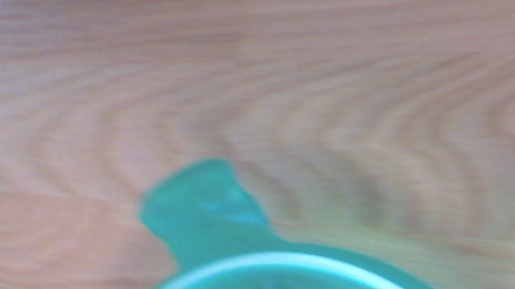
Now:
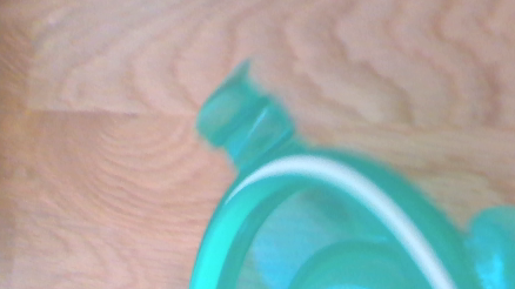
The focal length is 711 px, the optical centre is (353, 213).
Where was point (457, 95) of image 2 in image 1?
[341, 199]
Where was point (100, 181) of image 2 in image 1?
out of view
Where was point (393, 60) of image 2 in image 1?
[280, 164]
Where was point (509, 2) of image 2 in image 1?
[385, 127]
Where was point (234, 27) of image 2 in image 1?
[111, 116]
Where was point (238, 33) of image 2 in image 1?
[116, 122]
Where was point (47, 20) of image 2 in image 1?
out of view
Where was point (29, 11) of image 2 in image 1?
out of view
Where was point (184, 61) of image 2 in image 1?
[51, 143]
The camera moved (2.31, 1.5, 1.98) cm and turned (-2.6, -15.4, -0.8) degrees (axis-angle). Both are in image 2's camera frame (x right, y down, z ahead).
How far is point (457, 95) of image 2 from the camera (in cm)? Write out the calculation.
Match in image 1: (341, 199)
Lens distortion: small
Without the rotation = (341, 199) rotated by (2.6, 15.4, 0.8) degrees = (537, 167)
Parallax in x = 537 - 457 = 80 px
Pixels from centre = 537 - 353 = 184 px
Depth = (focal length * move right - pixels from centre * move ahead) / parallax = (711 * 2.31 - 184 * 1.98) / 80 = (1642.41 - 364.32) / 80 = 1278.09 / 80 = 16.0 cm
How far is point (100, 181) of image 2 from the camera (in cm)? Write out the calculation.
Match in image 1: out of view, so can't triangulate
Estimated depth: about 28.2 cm
